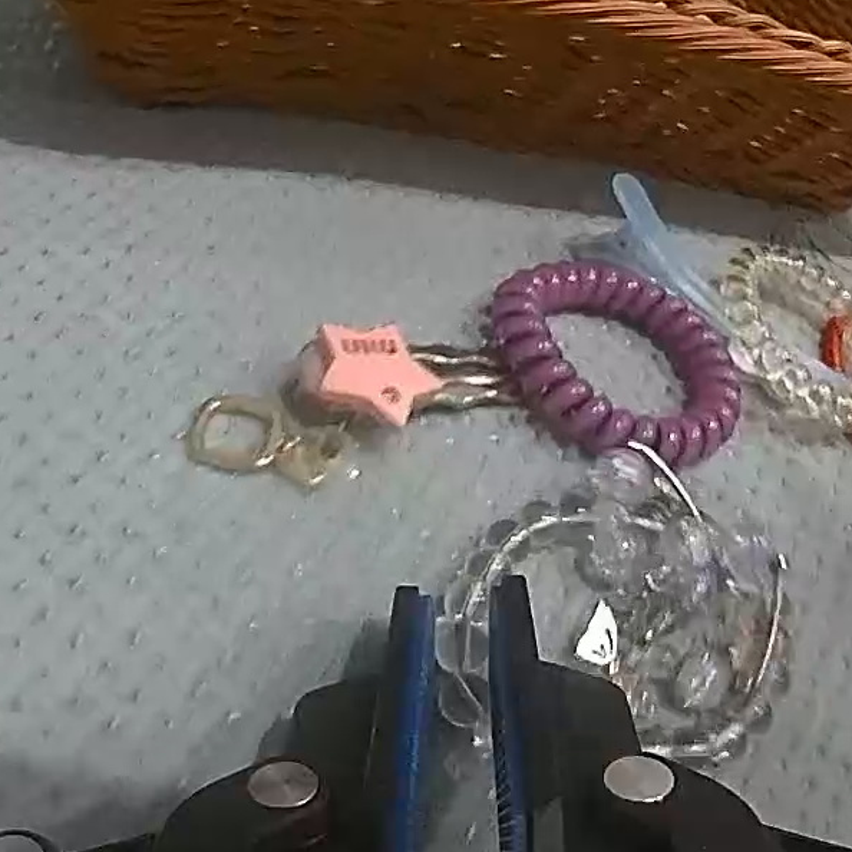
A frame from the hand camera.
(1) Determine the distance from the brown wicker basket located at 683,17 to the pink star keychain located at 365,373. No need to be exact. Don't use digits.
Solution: Ten centimetres.
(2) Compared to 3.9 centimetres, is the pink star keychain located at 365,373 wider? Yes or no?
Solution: No.
